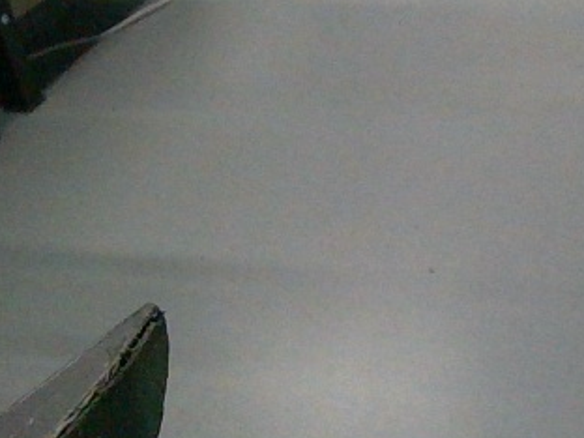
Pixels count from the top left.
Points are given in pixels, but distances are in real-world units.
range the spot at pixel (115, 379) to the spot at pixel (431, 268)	82 cm
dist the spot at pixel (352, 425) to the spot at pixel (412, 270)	22 cm
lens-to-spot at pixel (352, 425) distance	74 cm
